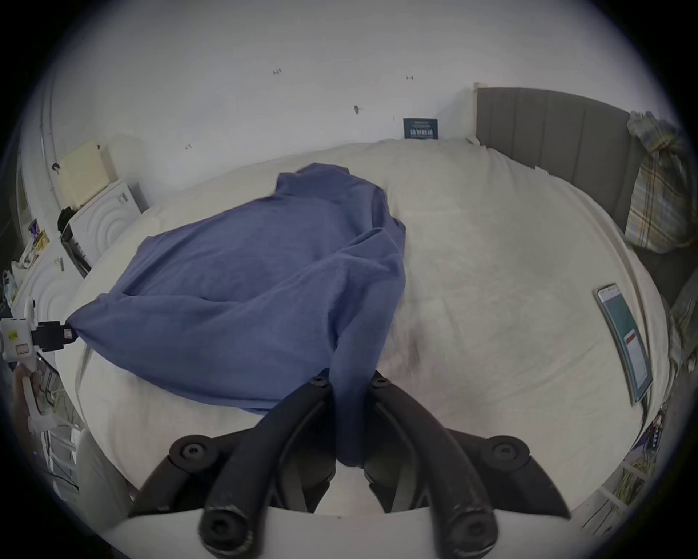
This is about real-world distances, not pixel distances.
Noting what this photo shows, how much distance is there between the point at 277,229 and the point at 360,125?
2.848 feet

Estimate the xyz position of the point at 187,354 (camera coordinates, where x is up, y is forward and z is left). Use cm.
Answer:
(-7.0, 14.7, 15.1)

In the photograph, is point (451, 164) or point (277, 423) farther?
point (451, 164)

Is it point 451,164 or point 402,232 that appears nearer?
point 402,232

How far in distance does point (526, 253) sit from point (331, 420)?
27.5 cm

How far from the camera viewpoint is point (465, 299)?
171mm

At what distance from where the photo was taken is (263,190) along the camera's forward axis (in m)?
0.452

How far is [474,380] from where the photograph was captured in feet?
0.405

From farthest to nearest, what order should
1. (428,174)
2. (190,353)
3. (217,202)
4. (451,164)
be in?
(217,202) → (451,164) → (428,174) → (190,353)

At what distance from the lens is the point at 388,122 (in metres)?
0.796

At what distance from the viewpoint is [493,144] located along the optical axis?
591 mm

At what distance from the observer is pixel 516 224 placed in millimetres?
234

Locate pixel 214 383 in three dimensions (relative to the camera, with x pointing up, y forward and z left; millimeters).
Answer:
(-89, 138, 115)

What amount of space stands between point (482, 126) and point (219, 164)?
53.30 inches

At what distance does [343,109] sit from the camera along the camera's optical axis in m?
0.757

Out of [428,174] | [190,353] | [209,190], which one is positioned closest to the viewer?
[190,353]

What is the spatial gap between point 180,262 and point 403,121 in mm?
1050

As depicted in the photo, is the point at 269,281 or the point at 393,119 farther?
the point at 393,119

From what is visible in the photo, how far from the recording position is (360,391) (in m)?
0.084

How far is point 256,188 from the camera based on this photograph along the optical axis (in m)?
0.487

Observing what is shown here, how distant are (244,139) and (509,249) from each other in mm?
1188

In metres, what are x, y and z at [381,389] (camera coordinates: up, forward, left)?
(-0.046, 0.079, -0.014)

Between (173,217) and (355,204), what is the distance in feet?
2.076
